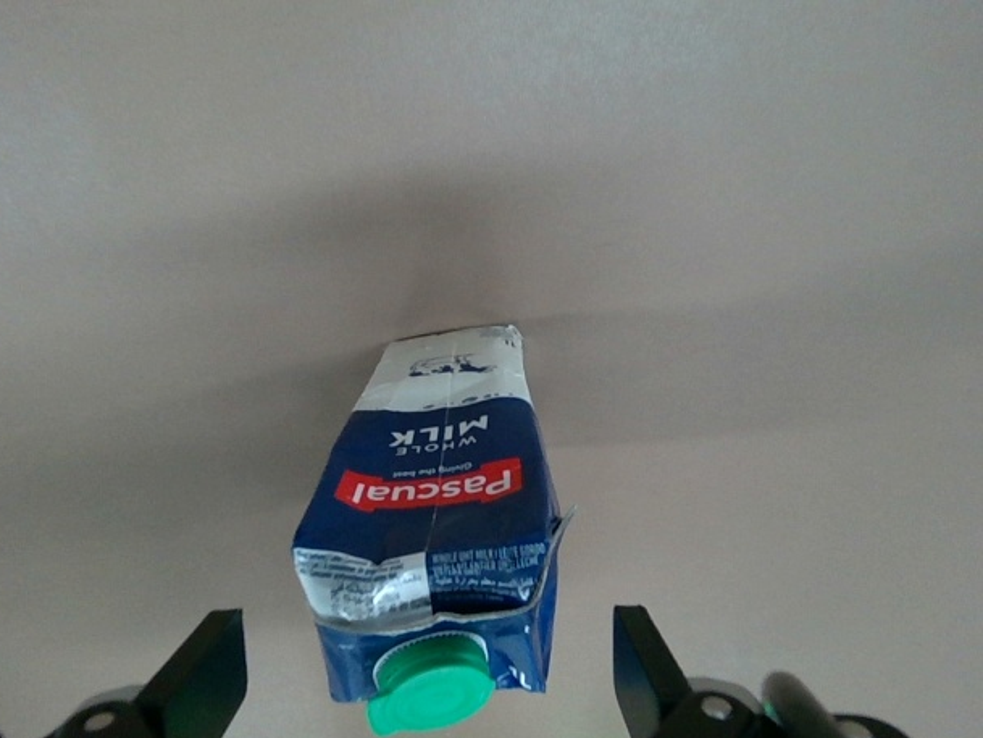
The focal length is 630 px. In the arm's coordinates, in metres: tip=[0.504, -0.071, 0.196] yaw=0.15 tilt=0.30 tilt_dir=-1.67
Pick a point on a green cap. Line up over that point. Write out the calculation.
Green cap: at (436, 682)
Where the gripper would land: (429, 617)
Gap right in the picture ≈ 0.002 m
Gap up in the picture ≈ -0.012 m
Picture right, in the arm's axes = (cos(yaw), sin(yaw)) = (cos(0.15), sin(0.15)) = (0.989, 0.149)
Picture up, in the arm's axes = (-sin(yaw), cos(yaw)) = (-0.149, 0.989)
Move = gap right × picture right + gap up × picture up = 0.002 × (0.989, 0.149) + (-0.012) × (-0.149, 0.989) = (0.004, -0.012) m
Goal = tip + move = (0.504, -0.071) + (0.004, -0.012) = (0.508, -0.083) m
Distance to move = √(0.004² + (-0.012)²) = 0.013 m
Already lined up (within 0.02 m)? 0.013 < 0.02, so yes
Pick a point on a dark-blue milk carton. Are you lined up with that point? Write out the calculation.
Dark-blue milk carton: at (428, 533)
Where the gripper would land: (429, 617)
Gap right in the picture ≈ -0.001 m
Gap up in the picture ≈ 0.021 m
Picture right, in the arm's axes = (cos(yaw), sin(yaw)) = (cos(0.15), sin(0.15)) = (0.989, 0.149)
Picture up, in the arm's axes = (-sin(yaw), cos(yaw)) = (-0.149, 0.989)
Move = gap right × picture right + gap up × picture up = -0.001 × (0.989, 0.149) + 0.021 × (-0.149, 0.989) = (-0.004, 0.021) m
Goal = tip + move = (0.504, -0.071) + (-0.004, 0.021) = (0.500, -0.050) m
Distance to move = √((-0.004)² + 0.021²) = 0.021 m
Lined up (within 0.02 m)? 0.021 ≥ 0.02, so no
